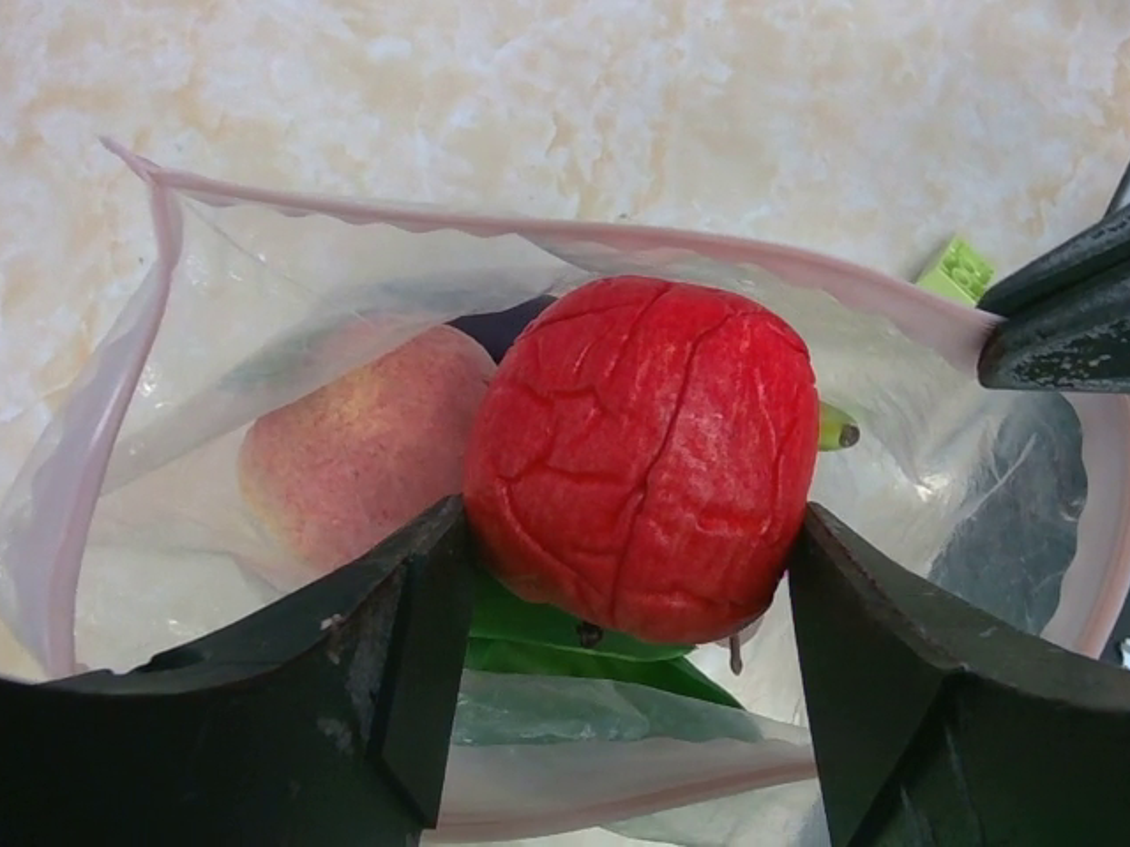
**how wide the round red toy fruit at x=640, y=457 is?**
I'd estimate 56 mm.

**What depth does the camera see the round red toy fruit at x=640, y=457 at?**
Somewhere near 117 mm.

